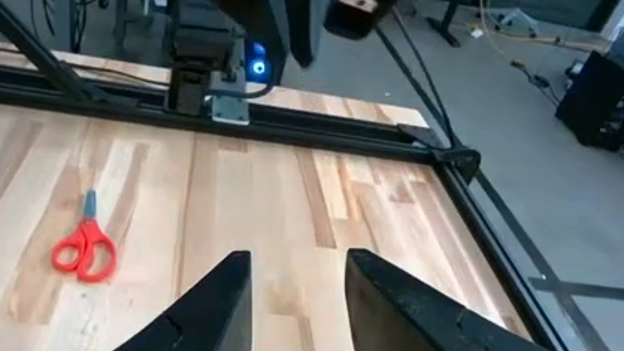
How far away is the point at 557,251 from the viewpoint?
2261 millimetres

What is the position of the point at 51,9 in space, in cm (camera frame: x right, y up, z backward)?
(-88.6, 56.5, -158.9)

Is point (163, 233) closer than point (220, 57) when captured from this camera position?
Yes

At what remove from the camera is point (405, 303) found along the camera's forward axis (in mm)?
79

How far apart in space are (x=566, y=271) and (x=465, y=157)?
171.2 cm

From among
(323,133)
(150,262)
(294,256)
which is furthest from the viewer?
(323,133)

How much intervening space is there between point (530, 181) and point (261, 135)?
95.46 inches

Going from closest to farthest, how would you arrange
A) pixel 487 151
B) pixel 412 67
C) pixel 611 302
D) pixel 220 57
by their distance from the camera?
pixel 220 57
pixel 611 302
pixel 487 151
pixel 412 67

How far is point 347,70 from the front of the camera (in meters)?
3.368

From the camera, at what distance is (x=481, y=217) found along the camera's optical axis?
24.92 inches

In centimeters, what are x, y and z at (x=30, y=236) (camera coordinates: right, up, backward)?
(-26.1, -5.6, -42.4)

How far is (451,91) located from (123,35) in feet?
7.368

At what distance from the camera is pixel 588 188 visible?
112.77 inches

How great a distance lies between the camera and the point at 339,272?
0.501m

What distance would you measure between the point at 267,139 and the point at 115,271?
30.9cm

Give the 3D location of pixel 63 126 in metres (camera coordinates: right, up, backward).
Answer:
(-0.308, 0.062, -0.578)

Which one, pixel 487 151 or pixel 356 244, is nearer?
pixel 356 244

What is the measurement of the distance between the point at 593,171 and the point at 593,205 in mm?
449

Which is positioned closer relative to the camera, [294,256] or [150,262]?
[150,262]

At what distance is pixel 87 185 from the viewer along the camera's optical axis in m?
0.503

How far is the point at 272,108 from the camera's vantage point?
715 mm

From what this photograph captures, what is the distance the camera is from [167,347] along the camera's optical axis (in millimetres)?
62

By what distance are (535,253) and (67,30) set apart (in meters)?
2.072
